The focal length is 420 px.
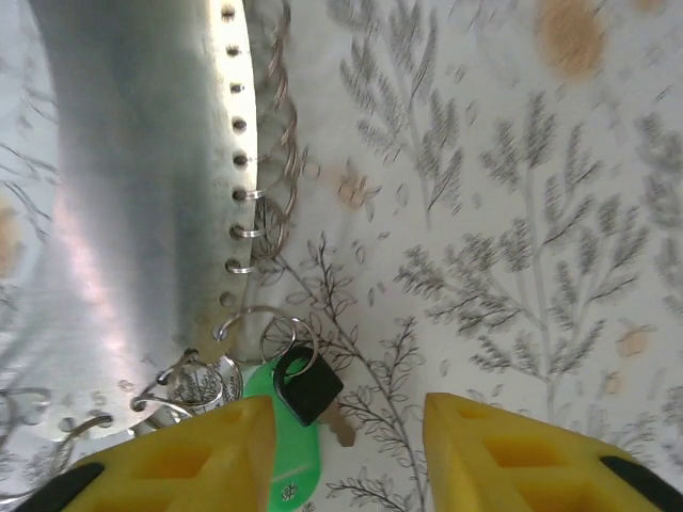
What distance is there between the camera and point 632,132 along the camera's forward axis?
0.16 meters

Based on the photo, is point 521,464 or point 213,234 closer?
point 521,464

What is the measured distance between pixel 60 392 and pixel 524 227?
15.4cm

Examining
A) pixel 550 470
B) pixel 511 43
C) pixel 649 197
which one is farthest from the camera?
pixel 649 197

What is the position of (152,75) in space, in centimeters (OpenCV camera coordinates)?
(-5.3, -4.9, 11.3)

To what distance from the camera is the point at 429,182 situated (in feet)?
0.45

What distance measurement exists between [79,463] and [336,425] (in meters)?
0.08

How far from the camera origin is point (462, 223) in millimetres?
141

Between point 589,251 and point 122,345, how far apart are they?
16.2 centimetres

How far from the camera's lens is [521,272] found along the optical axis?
0.488 ft

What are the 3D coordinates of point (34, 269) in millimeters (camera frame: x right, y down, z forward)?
(-83, 4, 110)

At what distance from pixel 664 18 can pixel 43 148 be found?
21.4 centimetres

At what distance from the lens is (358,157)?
13.0cm

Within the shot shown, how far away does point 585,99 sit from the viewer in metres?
0.15

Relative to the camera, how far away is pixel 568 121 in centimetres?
14.9

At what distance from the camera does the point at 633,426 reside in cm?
16.9

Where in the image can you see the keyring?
(308, 393)

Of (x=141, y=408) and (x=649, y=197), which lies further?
(x=649, y=197)

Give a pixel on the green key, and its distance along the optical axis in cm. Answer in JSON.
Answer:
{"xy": [286, 453], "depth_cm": 12.5}
